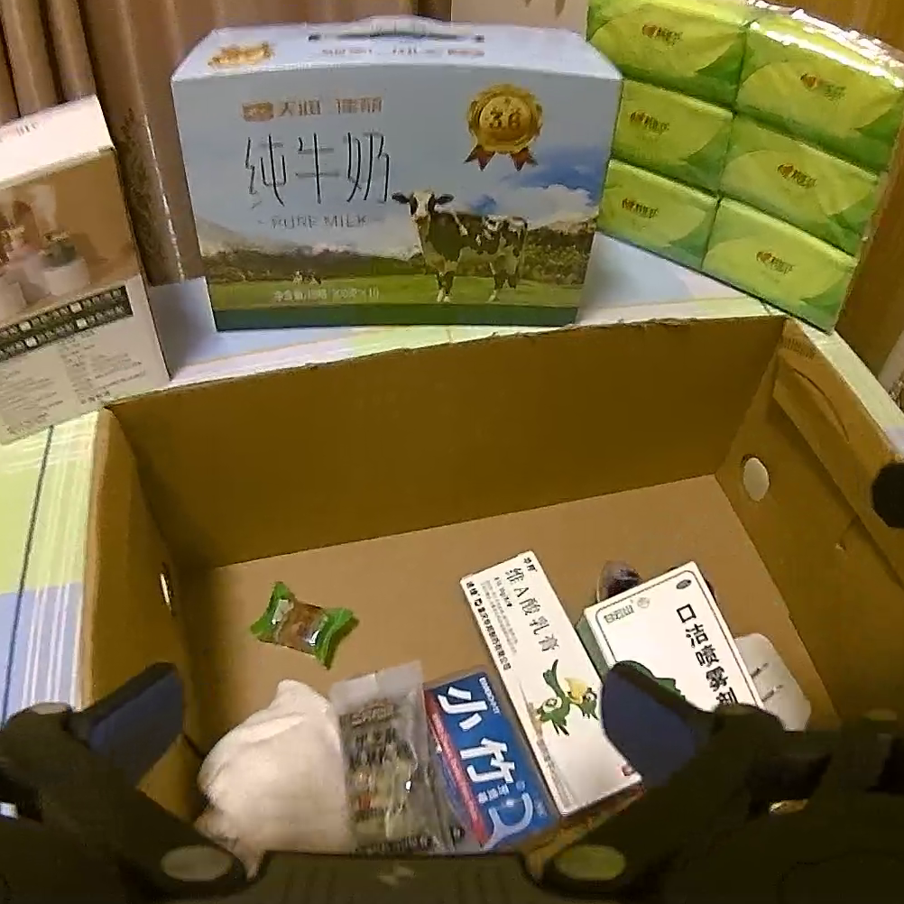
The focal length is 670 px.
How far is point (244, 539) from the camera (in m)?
0.346
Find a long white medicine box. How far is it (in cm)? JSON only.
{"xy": [545, 675], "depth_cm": 28.8}
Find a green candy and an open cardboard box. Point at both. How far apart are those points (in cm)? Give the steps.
Green candy: at (303, 622), depth: about 32.9 cm
Open cardboard box: at (414, 422), depth: about 30.5 cm
Gap across the image: about 11.0 cm
Depth gap = 32.9 - 30.5 = 2.4 cm
Total distance = sqrt(gap across the image^2 + depth gap^2) = sqrt(11.0^2 + 2.4^2) = 11.3 cm
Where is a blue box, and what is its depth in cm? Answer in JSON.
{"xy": [486, 765], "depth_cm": 26.8}
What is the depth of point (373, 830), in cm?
23.9
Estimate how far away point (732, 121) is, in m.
0.425
